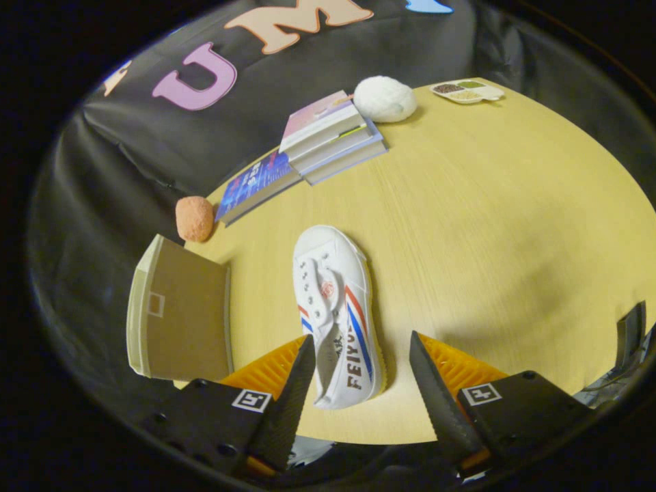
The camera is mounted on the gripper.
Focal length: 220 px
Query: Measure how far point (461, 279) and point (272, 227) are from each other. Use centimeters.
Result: 32.7 cm
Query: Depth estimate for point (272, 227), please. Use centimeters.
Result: 40.7 cm
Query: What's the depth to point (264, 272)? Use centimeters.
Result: 36.0 cm
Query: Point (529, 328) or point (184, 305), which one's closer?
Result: Point (529, 328)
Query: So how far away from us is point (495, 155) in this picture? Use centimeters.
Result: 23.5 cm
